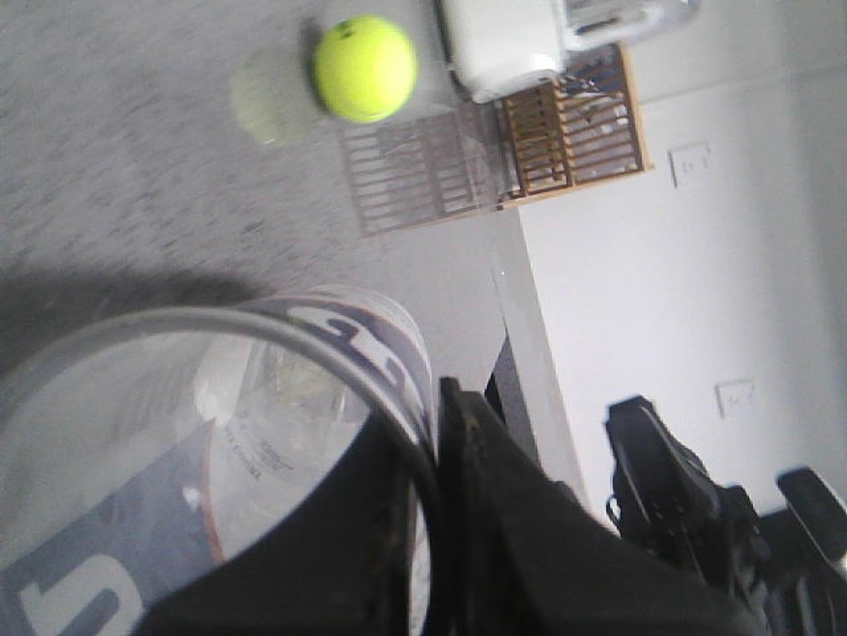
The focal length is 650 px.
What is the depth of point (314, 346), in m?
0.12
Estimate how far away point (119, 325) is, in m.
0.18
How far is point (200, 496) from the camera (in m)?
0.18
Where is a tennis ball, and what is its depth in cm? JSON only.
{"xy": [365, 60], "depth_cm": 39.6}
